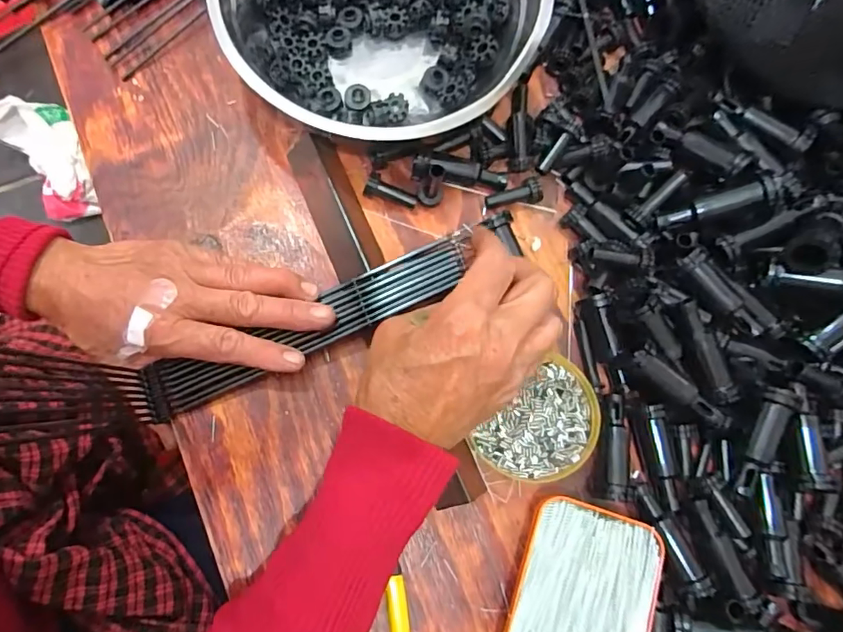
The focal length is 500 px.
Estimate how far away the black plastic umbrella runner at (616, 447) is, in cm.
31.6
